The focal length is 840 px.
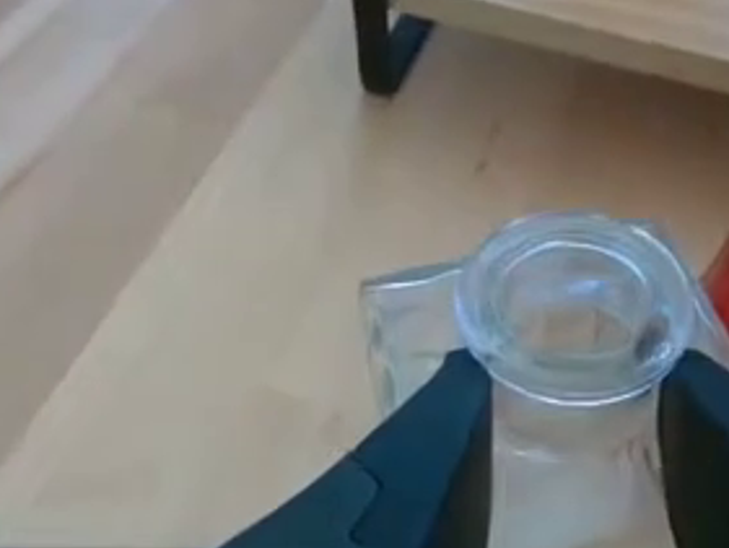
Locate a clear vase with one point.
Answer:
[566,323]

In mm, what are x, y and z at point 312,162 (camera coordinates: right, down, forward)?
(-14, -33, 255)

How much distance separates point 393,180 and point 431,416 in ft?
0.561

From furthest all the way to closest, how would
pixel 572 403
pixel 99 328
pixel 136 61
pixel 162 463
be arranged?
pixel 136 61, pixel 99 328, pixel 162 463, pixel 572 403

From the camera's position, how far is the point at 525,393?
0.100m

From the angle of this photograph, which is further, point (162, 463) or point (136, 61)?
point (136, 61)

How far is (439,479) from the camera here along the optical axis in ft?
0.231

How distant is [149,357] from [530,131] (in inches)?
5.08

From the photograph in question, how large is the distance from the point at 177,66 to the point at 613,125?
0.142 metres

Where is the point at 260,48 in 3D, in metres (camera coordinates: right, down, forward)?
(-0.033, -0.075, 0.283)

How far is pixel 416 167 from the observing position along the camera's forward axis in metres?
0.252

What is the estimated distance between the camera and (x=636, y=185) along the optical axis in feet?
0.801

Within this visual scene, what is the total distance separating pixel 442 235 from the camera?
0.238 metres

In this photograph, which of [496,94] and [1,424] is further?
[496,94]

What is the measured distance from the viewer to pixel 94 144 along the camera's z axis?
0.864 ft

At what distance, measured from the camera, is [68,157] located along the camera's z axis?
261 millimetres

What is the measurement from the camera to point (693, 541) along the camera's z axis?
0.086 metres

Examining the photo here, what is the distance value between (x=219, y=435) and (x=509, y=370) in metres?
0.123
